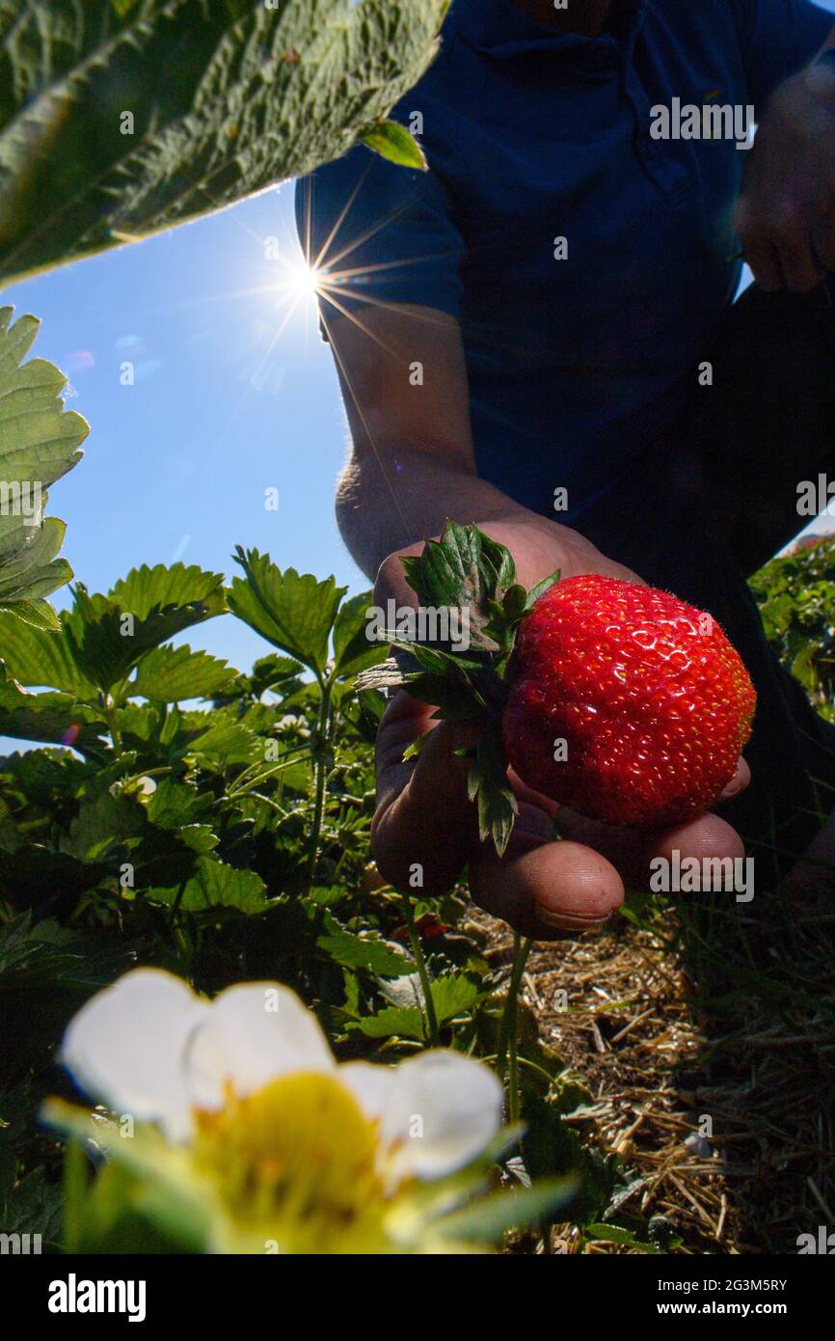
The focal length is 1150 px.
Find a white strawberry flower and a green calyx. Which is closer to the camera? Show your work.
White strawberry flower: pixel (277, 1109), depth ~ 7.1 cm
Green calyx: pixel (464, 653), depth ~ 19.7 cm
Comparison: 7.1 < 19.7
Closer: white strawberry flower
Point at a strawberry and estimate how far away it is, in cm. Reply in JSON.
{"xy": [576, 688], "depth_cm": 19.4}
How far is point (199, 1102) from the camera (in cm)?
7.0
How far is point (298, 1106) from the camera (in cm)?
7.1
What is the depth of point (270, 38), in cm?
8.4
